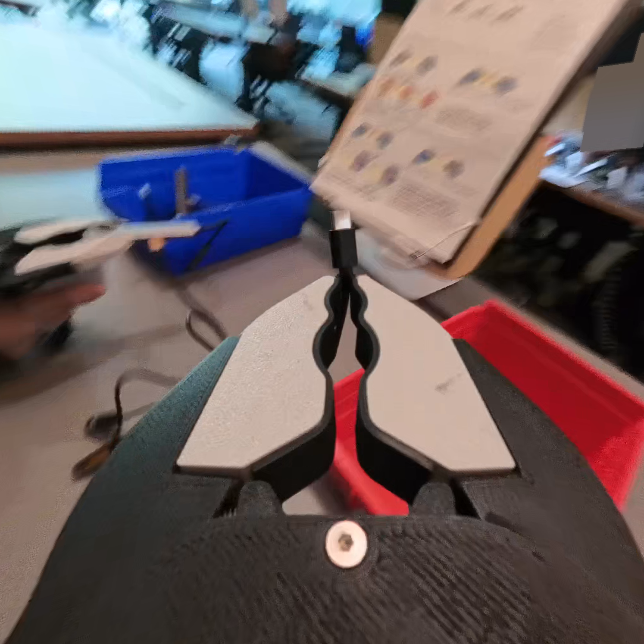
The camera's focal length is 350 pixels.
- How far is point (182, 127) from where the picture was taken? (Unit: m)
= 0.901
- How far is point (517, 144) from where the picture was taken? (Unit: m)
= 0.439
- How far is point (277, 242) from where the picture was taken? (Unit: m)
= 0.659
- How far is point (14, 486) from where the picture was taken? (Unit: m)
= 0.314
